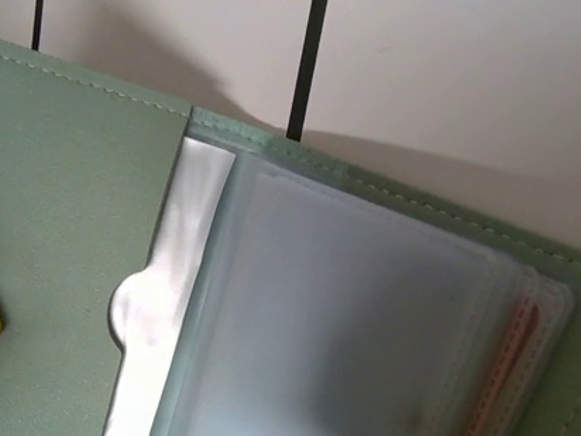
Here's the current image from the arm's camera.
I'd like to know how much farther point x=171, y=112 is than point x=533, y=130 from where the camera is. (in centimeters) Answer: 2.9 centimetres.
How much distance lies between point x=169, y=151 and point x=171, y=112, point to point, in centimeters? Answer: 0.9 centimetres.
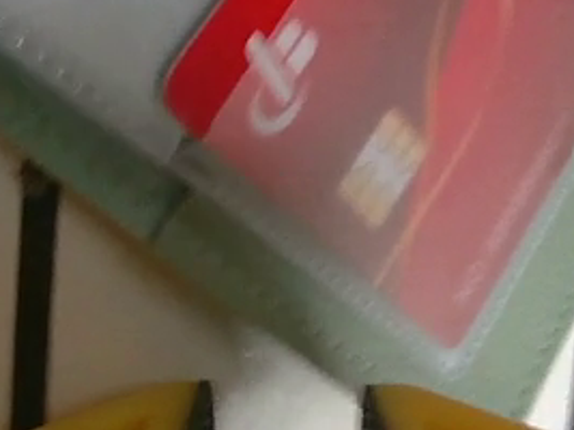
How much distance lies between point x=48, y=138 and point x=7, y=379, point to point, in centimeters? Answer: 2.4 centimetres.
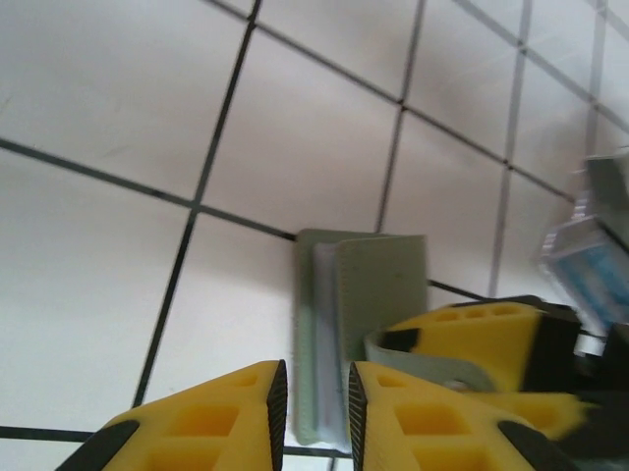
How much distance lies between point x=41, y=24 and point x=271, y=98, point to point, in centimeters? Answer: 9.9 centimetres.
